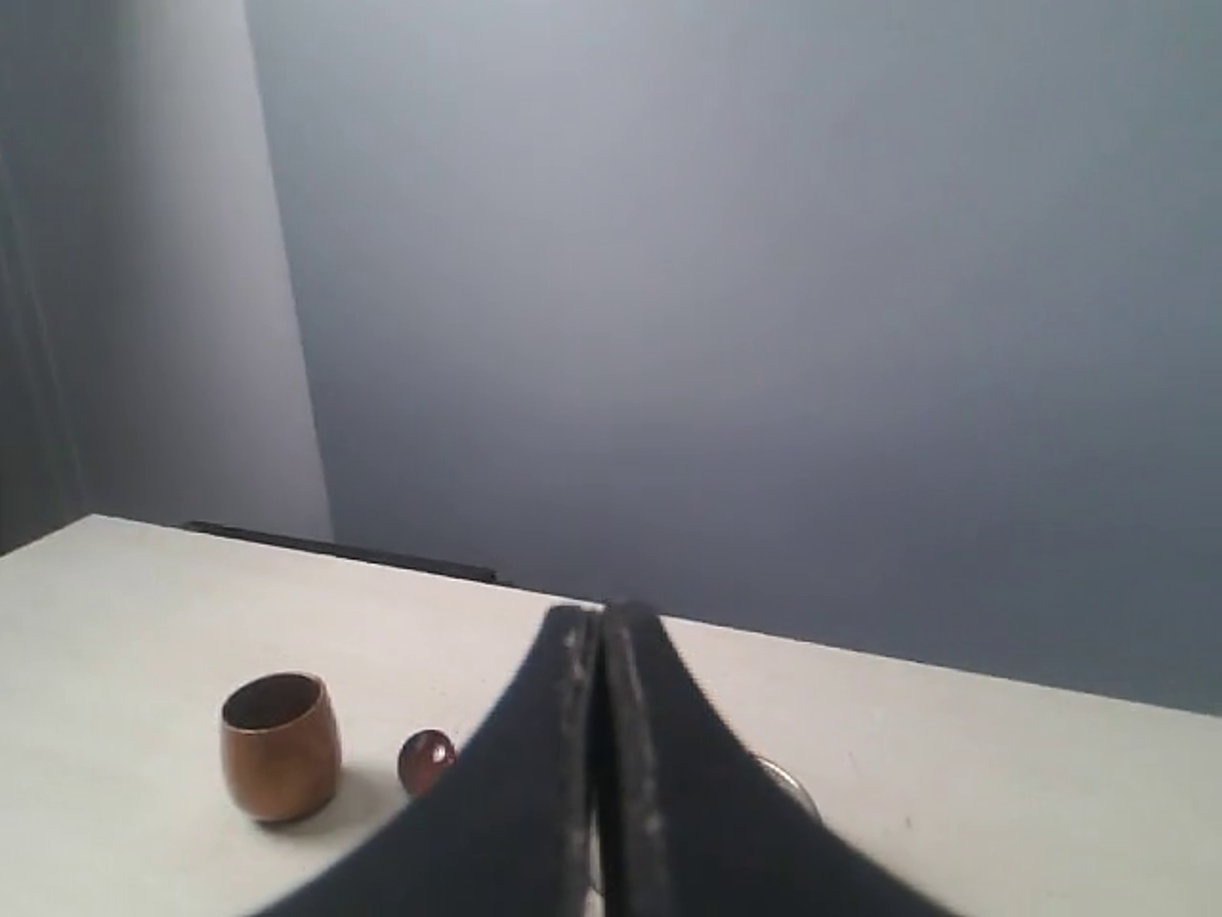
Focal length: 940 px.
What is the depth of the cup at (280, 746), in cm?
62.7
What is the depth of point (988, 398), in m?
0.947
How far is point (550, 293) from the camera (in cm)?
113.0
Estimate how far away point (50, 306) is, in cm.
161.1
